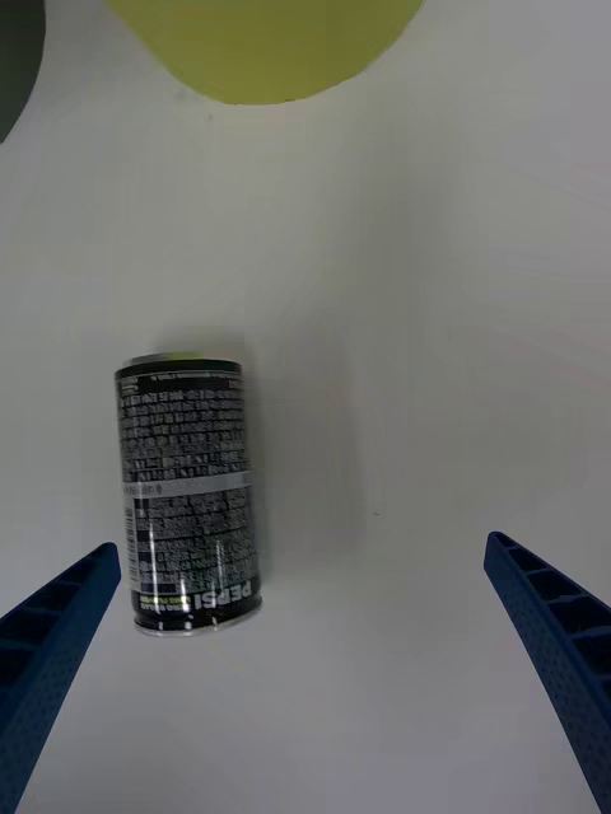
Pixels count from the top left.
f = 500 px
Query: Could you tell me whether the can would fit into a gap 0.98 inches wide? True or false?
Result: false
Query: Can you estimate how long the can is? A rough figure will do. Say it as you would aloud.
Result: four inches
